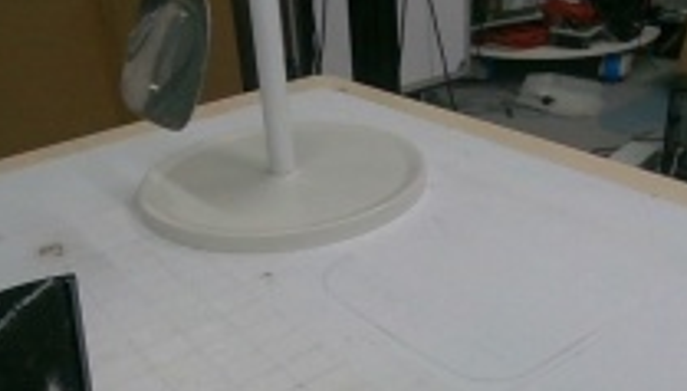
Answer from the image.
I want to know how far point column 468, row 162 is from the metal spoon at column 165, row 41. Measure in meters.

0.28 m.

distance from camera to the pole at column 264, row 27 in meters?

0.48 m.

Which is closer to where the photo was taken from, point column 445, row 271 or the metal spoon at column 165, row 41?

The metal spoon at column 165, row 41.

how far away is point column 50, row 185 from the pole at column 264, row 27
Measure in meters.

0.22 m.

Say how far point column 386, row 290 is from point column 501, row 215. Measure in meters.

0.12 m.

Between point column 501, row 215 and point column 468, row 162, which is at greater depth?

Point column 468, row 162.

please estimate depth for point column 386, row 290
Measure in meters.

0.39 m.

